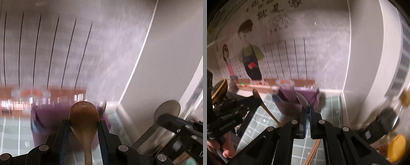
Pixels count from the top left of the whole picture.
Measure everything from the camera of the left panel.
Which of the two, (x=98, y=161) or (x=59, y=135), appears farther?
(x=98, y=161)

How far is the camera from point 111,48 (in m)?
0.35

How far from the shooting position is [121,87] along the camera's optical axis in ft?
1.50

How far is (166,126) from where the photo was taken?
0.16 meters

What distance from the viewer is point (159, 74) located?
33.7 cm

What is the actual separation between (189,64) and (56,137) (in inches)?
12.06

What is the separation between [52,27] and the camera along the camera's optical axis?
0.26 m

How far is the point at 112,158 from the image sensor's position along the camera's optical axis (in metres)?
0.07

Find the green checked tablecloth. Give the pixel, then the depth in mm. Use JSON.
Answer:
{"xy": [2, 136], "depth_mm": 256}

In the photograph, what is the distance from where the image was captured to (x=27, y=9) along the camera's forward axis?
0.705 feet

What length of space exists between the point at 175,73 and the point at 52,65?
313 mm

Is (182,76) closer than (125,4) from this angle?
Yes

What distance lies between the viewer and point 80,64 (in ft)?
1.13

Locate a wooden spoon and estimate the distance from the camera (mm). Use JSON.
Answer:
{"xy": [84, 121], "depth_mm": 122}

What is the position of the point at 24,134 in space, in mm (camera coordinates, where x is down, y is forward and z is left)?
(147, 300, 216)

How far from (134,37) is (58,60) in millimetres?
230

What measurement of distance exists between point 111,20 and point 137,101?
258mm

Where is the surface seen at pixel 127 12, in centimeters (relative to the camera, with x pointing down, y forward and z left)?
(-19.0, 31.2, -7.7)

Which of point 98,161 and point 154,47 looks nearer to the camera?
point 98,161
